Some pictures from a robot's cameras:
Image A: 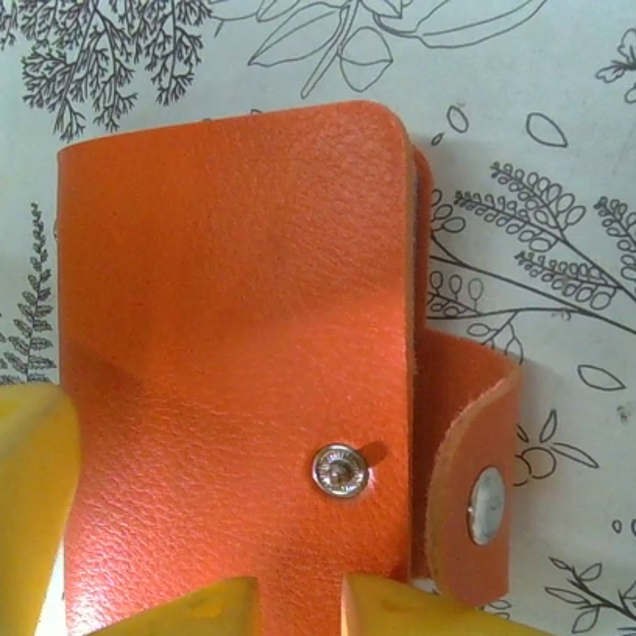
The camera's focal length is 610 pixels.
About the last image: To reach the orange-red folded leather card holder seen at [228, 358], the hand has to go left.
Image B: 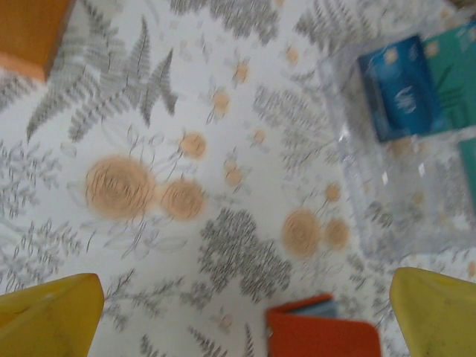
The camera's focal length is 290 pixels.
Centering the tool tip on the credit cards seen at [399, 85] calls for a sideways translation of 6 in to the right.
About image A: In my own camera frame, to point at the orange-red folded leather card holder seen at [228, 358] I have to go up.
